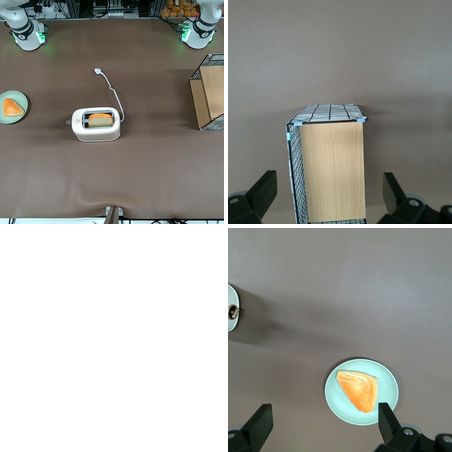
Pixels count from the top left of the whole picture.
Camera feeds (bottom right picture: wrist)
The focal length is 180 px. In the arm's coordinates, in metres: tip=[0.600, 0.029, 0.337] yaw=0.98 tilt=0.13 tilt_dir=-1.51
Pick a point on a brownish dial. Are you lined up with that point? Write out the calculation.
Brownish dial: pixel (232, 311)
Spot straight below the gripper: (348, 334)
Error right in the picture ≈ -0.293 m
Error up in the picture ≈ 0.067 m
Picture right, in the arm's axes = (cos(yaw), sin(yaw)) = (cos(0.98), sin(0.98)) = (0.557, 0.830)
Picture up, in the arm's axes = (-sin(yaw), cos(yaw)) = (-0.830, 0.557)
Move = error right · picture right + error up · picture up = -0.293 · (0.557, 0.830) + 0.067 · (-0.830, 0.557) = (-0.219, -0.206) m
Goal = tip + move = (0.600, 0.029) + (-0.219, -0.206) = (0.381, -0.177) m
Distance to move = √((-0.219)² + (-0.206)²) = 0.301 m
Lined up (within 0.02 m)? 0.301 ≥ 0.02, so no
